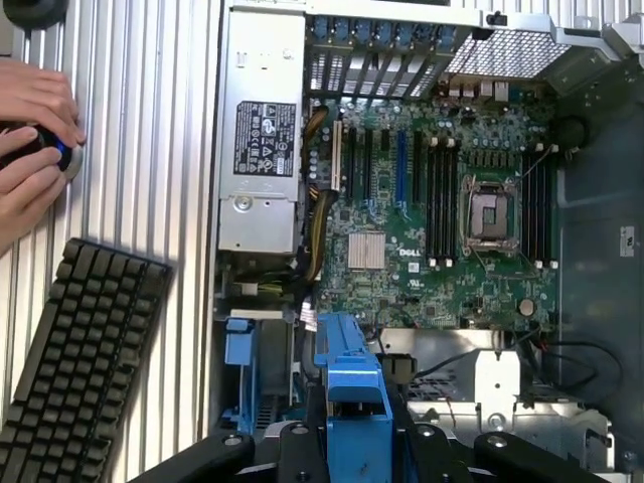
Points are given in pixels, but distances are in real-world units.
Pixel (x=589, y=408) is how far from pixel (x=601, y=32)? The 3D distance between pixel (x=601, y=32) and pixel (x=589, y=408) comes to 39.6 centimetres.
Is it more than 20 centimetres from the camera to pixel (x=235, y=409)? yes
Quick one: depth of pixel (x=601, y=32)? Relative to the camera, pixel (x=601, y=32) sits at a depth of 37.6 centimetres.
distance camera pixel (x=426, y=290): In camera coordinates, pixel (x=426, y=290) has a depth of 49.0 centimetres.
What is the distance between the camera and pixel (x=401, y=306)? From the lens, pixel (x=401, y=306) is about 48.7 centimetres away.
